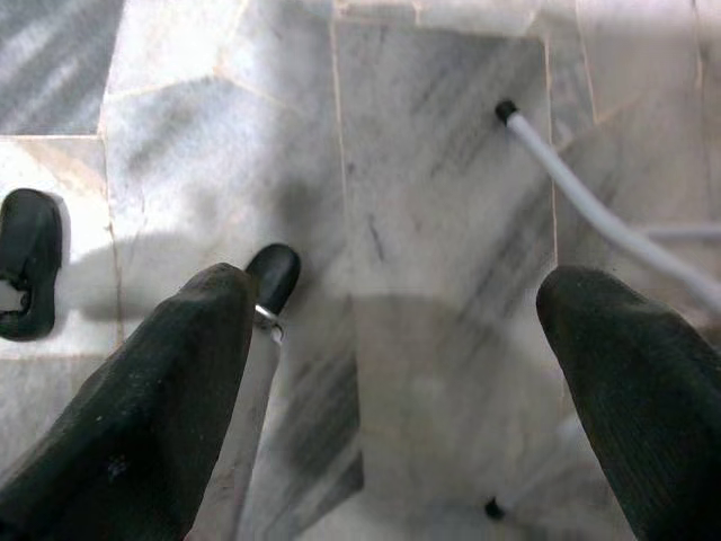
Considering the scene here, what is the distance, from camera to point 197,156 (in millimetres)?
626

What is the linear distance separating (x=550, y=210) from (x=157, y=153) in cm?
57.6

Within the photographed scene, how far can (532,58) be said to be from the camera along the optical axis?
0.682 metres

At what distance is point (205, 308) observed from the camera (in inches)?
3.01

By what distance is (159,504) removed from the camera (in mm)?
62

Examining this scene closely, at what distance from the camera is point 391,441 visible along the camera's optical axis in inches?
26.95

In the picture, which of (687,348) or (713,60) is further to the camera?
(713,60)

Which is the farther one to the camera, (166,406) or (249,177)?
(249,177)

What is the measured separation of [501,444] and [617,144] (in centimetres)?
50.0

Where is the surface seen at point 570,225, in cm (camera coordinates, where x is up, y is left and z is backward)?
(6.2, -32.7, -70.0)

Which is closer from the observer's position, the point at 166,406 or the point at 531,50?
the point at 166,406

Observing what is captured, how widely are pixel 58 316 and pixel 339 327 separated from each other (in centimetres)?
38.2

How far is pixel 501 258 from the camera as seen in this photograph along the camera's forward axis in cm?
68.9

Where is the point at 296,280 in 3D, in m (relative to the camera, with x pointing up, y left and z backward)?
(-0.019, 0.086, -0.639)

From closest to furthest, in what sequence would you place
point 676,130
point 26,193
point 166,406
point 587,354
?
point 166,406 → point 587,354 → point 26,193 → point 676,130

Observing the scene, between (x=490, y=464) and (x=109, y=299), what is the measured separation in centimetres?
61.0

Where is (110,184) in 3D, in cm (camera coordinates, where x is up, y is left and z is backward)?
(11.1, 33.4, -61.4)

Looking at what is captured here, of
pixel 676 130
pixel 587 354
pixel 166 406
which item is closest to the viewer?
pixel 166 406

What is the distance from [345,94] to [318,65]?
0.054 meters

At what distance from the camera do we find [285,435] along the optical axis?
26.16 inches

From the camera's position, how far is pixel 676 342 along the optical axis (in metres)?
0.067

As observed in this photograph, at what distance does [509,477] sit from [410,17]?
0.709 m

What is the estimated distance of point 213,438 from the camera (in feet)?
0.264
